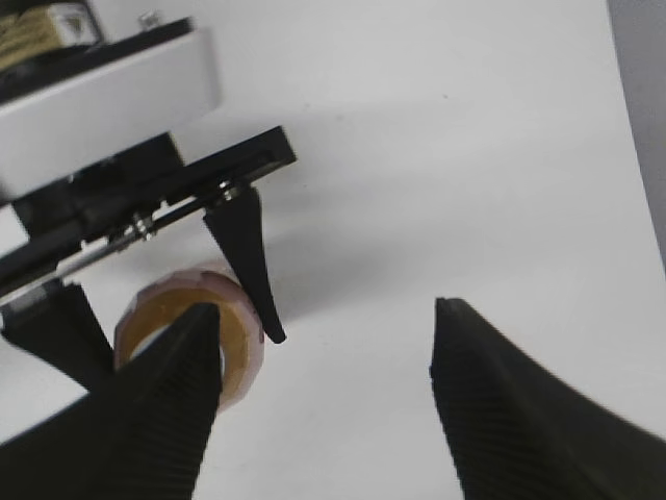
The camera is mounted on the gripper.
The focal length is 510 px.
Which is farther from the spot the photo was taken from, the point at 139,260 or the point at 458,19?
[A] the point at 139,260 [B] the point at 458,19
B

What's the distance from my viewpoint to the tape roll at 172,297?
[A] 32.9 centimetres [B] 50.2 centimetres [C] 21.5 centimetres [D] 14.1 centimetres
C

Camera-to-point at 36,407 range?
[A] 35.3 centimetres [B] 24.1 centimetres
A

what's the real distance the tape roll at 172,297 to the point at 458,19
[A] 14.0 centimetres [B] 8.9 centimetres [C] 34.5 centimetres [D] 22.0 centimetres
C

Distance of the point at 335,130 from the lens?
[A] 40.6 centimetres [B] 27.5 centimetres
A

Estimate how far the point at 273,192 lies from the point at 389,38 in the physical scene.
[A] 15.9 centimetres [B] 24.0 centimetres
A

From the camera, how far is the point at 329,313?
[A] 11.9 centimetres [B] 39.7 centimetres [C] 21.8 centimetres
B

